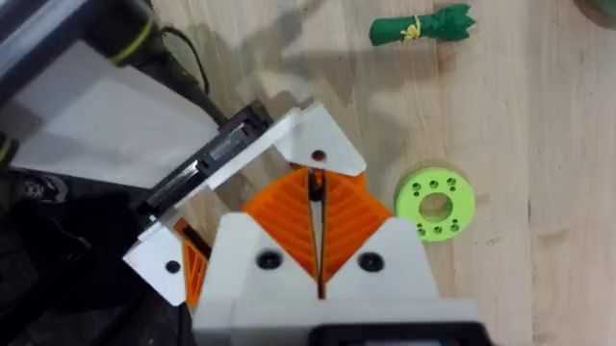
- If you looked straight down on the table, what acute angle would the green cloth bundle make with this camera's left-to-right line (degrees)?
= 3
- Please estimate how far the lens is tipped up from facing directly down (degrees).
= 17
